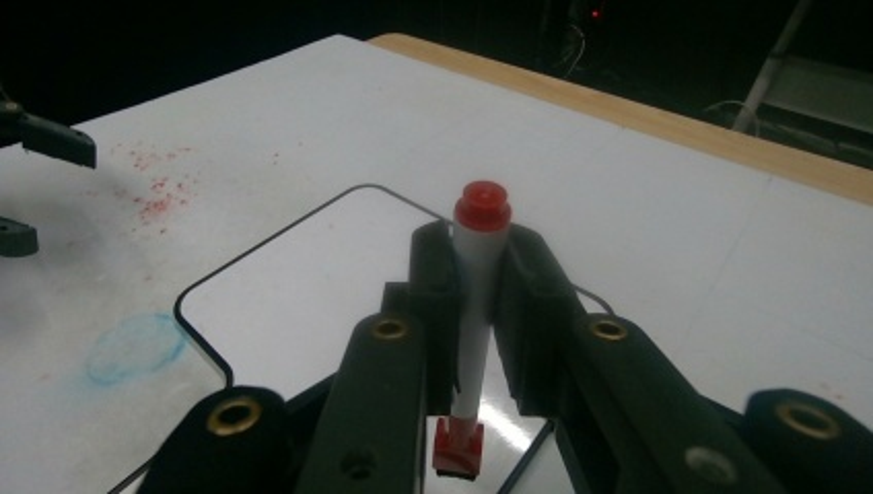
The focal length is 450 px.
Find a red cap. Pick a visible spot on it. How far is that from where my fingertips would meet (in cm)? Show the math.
Where the fingertips would meet: pixel (470, 281), depth ~ 11.2 cm
Red cap: pixel (482, 210), depth ~ 8.8 cm
Forward = object depth - fingertip depth = 8.8 - 11.2 = -2.4 cm
Right of the fingertips ~ 0.0 cm
Down from the fingertips ~ -1.6 cm
Straight-line distance = sqrt(forward**2 + right**2 + down**2) = sqrt((-2.4)**2 + 0.0**2 + (-1.6)**2) = 2.9 cm
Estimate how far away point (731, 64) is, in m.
1.395
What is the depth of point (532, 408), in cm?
8.3
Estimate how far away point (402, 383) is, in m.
0.062
